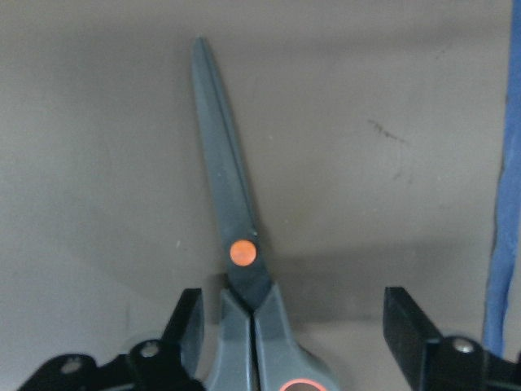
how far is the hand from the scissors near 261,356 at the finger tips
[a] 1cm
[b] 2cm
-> b
